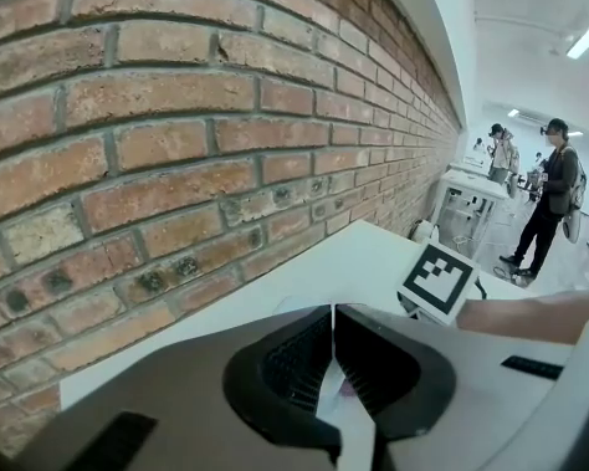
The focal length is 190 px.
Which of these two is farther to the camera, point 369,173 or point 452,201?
point 452,201

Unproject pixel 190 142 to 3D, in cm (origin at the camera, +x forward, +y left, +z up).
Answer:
(21.3, 13.4, 11.3)

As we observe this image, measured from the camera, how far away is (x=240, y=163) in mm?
270

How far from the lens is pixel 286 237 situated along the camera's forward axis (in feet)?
1.312

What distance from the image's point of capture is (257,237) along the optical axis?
34.9 cm

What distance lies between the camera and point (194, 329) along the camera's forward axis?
29.1 cm

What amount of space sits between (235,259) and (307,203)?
18.5cm

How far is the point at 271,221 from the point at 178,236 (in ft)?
0.526

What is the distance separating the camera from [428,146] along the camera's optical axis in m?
0.948

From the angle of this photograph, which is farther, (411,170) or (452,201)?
(452,201)

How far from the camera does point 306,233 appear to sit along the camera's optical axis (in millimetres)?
438

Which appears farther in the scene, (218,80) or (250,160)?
(250,160)

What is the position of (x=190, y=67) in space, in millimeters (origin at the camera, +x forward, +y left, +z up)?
(167, 134, 192)

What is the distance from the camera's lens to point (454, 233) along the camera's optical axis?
5.950 feet

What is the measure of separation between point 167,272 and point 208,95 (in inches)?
9.71

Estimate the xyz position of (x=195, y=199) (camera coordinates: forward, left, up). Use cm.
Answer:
(24.9, 13.7, 4.7)

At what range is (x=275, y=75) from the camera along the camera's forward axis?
23.3cm

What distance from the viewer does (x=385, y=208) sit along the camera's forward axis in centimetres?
75.5

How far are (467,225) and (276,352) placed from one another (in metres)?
3.036

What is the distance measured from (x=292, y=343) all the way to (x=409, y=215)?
134.6 centimetres

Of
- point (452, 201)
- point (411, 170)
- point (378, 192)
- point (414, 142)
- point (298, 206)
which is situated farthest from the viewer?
point (452, 201)

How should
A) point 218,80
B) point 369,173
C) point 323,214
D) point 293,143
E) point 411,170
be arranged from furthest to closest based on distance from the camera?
point 411,170
point 369,173
point 323,214
point 293,143
point 218,80

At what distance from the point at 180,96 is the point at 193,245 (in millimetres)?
198
